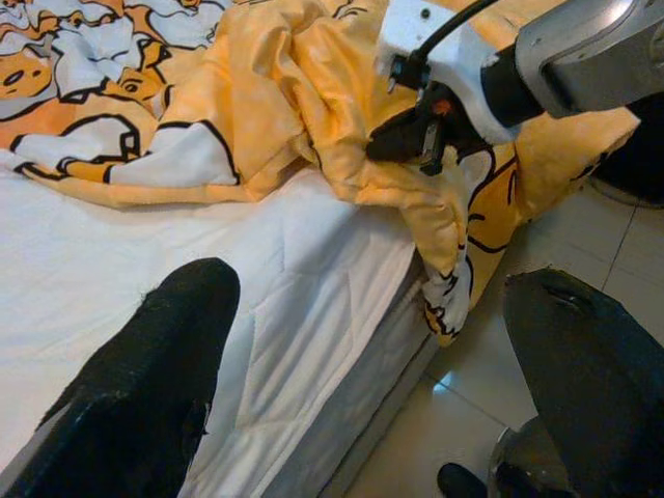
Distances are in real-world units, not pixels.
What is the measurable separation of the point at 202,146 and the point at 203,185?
0.032 metres

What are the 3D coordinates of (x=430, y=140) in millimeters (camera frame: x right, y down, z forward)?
(60, -70, 269)

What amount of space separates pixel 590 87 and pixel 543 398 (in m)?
0.194

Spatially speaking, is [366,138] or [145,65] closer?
[366,138]

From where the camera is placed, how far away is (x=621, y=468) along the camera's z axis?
0.204 ft

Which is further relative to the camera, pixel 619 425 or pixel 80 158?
pixel 80 158

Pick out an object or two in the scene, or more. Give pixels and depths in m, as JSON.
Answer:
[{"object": "tiled floor", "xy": [488, 414], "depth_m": 0.848}]

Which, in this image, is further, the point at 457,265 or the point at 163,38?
the point at 163,38

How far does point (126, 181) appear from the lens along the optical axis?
13.76 inches

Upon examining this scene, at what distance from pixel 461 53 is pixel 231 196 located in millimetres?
214

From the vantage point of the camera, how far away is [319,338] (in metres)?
0.336

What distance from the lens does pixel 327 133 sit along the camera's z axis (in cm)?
33.1

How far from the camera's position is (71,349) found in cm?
28.7

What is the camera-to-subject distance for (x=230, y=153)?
0.364 metres

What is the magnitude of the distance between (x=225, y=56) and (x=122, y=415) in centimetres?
37.5

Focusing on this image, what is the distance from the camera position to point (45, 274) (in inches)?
12.76

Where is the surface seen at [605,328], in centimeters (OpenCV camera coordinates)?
(4.5, 1.3, 7.0)

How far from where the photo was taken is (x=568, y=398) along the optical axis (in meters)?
0.076
